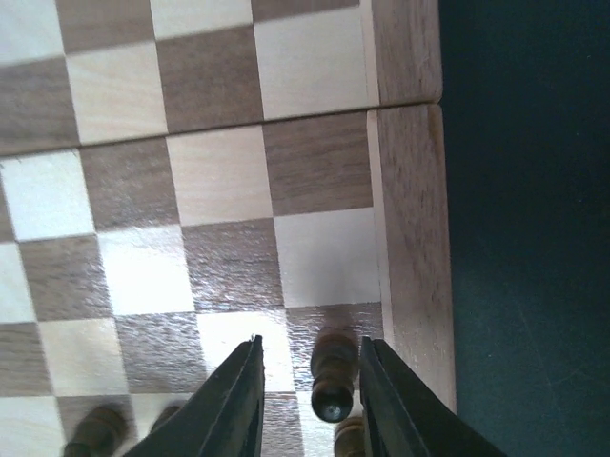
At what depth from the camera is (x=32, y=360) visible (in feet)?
0.448

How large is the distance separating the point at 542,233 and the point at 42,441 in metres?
0.202

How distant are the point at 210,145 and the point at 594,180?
0.128 meters

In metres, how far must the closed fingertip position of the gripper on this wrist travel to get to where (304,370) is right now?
0.031

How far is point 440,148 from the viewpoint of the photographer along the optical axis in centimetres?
10.7

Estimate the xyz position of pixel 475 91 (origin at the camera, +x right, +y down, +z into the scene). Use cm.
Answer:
(5.9, -4.7, 12.6)

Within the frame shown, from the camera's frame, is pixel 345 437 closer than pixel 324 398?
No

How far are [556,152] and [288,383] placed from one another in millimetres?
120

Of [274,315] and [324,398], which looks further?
[274,315]

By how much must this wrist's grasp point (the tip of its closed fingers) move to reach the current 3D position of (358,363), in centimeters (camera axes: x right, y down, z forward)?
(1.5, 0.8, 2.0)

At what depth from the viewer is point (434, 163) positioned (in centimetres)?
10.7

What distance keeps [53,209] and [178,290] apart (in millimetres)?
51

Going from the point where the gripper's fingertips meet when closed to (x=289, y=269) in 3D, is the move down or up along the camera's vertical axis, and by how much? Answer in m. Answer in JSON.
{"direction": "up", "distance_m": 0.021}

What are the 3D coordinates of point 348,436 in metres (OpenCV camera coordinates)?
(0.015, 0.067, 0.120)

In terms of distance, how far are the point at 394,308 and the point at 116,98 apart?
4.28 inches

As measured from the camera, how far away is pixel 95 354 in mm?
133

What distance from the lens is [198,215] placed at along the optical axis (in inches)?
4.68

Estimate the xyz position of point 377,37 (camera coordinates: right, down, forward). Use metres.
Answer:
(0.021, -0.054, 0.103)

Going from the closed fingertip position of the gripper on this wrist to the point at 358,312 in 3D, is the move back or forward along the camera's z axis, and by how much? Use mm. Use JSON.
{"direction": "forward", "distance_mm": 22}

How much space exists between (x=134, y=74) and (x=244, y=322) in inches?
3.36

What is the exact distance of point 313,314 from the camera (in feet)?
0.393

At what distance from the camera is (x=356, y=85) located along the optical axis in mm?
106

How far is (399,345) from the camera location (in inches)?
4.64

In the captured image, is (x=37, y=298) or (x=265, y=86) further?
(x=37, y=298)

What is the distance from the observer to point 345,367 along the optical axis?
0.107 meters
